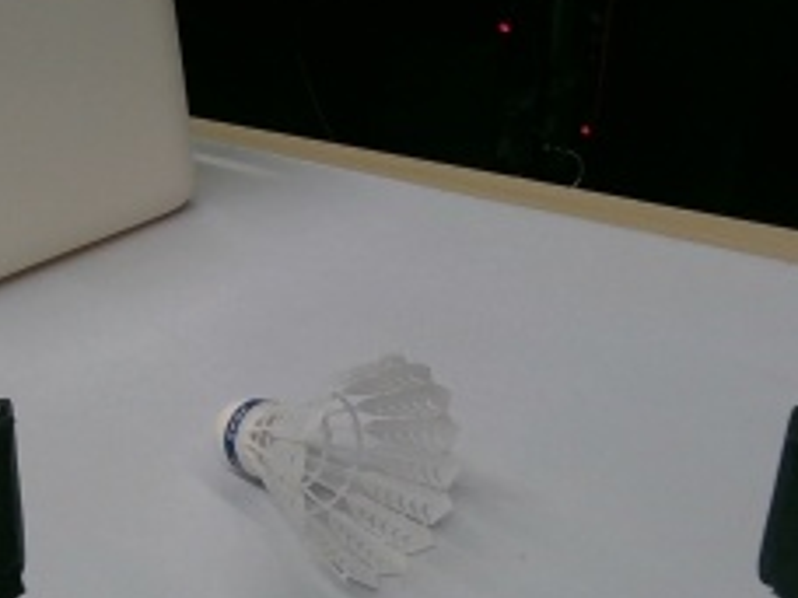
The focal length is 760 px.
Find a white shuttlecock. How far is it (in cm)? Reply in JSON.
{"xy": [295, 445], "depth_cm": 20.7}
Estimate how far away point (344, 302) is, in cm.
36.8
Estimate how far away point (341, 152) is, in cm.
60.4
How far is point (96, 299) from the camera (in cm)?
39.1
